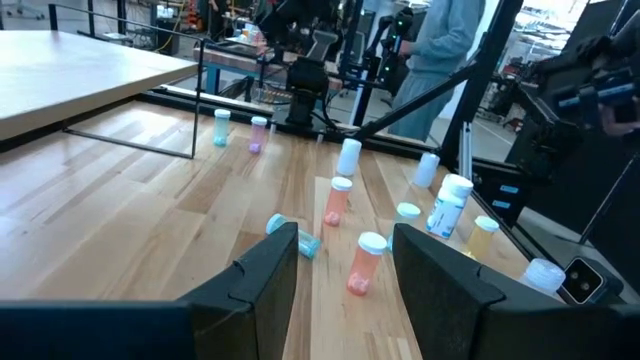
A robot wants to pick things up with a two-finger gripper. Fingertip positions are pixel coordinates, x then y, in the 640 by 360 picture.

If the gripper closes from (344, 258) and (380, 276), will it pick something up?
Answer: Yes

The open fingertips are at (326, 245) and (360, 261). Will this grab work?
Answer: No

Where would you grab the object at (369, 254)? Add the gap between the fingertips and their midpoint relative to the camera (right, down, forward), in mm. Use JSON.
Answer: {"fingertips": [[342, 255], [387, 272]], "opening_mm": 47, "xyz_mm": [42, 81, 322]}

